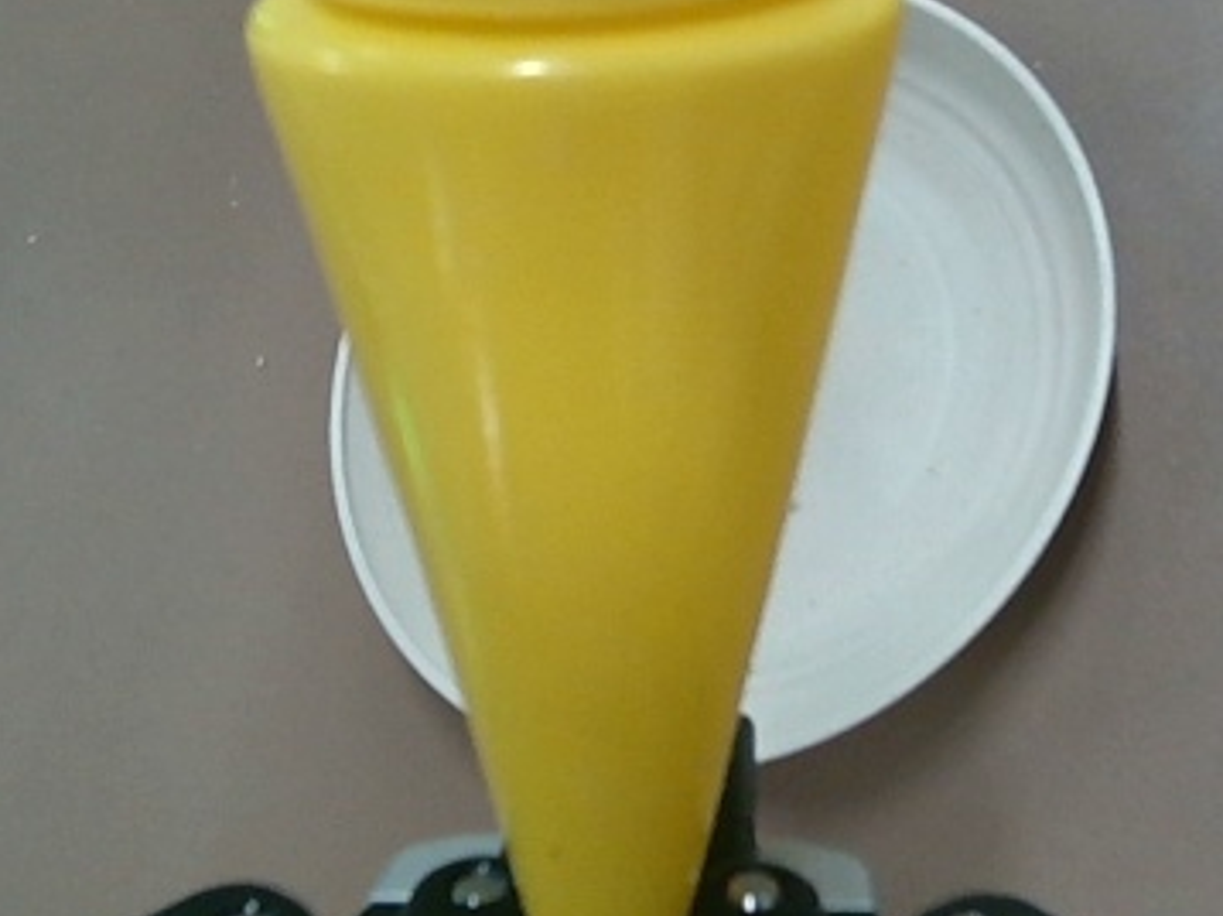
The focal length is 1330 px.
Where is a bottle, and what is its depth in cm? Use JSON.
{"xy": [565, 275], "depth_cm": 8.9}
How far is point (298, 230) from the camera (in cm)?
40.6
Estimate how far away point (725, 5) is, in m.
0.090
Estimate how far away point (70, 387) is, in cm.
41.8
